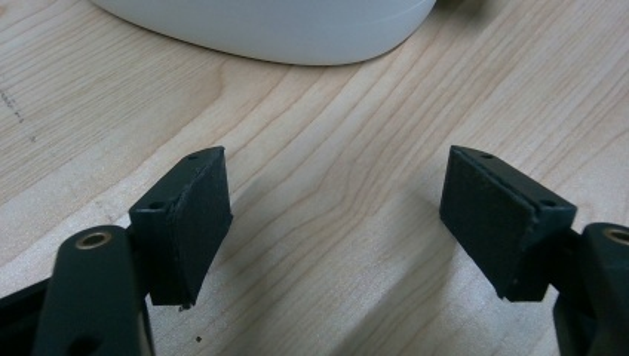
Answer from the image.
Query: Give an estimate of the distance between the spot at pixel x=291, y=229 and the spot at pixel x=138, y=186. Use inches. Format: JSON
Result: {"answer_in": 2.1}
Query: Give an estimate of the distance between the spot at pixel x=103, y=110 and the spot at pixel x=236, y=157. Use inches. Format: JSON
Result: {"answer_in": 2.2}
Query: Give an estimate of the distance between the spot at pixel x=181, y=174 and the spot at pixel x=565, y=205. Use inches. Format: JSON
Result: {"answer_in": 3.1}
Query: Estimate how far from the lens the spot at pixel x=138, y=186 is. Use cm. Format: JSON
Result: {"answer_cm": 10.9}
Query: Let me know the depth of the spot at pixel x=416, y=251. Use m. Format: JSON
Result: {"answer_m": 0.101}
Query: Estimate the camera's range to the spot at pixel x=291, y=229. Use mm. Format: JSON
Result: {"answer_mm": 104}
